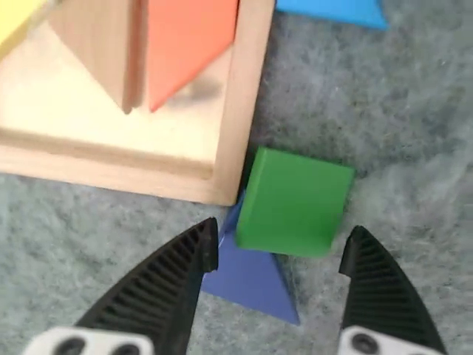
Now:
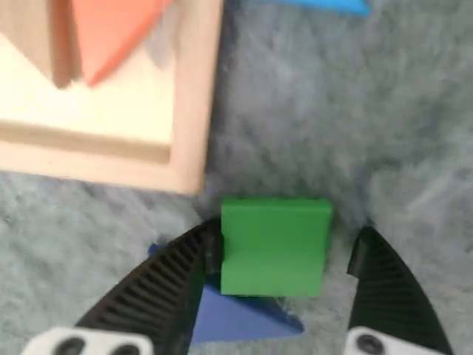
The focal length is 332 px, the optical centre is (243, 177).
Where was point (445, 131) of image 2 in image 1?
[453, 129]
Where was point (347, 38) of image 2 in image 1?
[369, 52]
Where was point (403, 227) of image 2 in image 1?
[420, 216]
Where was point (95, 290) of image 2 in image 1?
hidden
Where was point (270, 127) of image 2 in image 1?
[303, 129]
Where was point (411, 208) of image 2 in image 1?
[426, 199]
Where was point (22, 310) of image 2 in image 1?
[67, 307]
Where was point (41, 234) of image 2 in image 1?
[92, 231]
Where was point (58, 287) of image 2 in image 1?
[104, 282]
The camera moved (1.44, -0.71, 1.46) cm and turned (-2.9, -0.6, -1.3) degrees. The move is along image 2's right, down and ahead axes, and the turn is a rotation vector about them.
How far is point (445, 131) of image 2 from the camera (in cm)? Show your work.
In image 1: (453, 129)
Lens distortion: small
Without the rotation = (453, 129) rotated by (2.9, 0.6, 1.3) degrees = (461, 116)
Disparity in x = 461 - 445 = 16 px
Pixels from centre = 461 - 243 = 218 px
Depth = (focal length × move right - pixels from centre × move ahead) / disparity = (332 × 1.44 - 218 × 1.46) / 16 = (478.08 - 318.28) / 16 = 159.8 / 16 = 10.0 cm
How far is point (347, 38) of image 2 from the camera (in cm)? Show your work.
In image 1: (369, 52)
Lens distortion: small
Without the rotation = (369, 52) rotated by (2.9, 0.6, 1.3) degrees = (379, 35)
Disparity in x = 379 - 347 = 32 px
Pixels from centre = 379 - 243 = 136 px
Depth = (focal length × move right - pixels from centre × move ahead) / disparity = (332 × 1.44 - 136 × 1.46) / 32 = (478.08 - 198.56) / 32 = 279.52 / 32 = 8.7 cm
